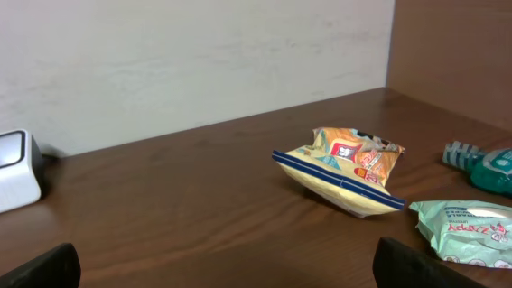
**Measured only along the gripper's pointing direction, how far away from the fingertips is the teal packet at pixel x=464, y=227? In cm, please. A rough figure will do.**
Approx. 15 cm.

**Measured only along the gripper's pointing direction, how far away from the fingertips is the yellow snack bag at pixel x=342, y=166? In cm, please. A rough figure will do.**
Approx. 23 cm.

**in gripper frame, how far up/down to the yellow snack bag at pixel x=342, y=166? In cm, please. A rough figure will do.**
7 cm down.

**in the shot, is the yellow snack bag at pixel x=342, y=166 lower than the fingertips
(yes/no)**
No.

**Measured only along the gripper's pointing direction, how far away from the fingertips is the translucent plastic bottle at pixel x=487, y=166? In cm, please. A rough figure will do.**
Approx. 24 cm.

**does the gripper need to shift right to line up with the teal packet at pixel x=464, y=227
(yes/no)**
Yes.

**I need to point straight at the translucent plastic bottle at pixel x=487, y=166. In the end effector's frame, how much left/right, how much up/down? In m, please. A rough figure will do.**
0.31 m right, 0.08 m down.

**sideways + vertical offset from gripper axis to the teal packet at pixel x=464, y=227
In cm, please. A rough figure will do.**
22 cm right, 9 cm down.

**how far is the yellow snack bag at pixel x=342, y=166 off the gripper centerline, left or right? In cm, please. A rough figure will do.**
14 cm right.

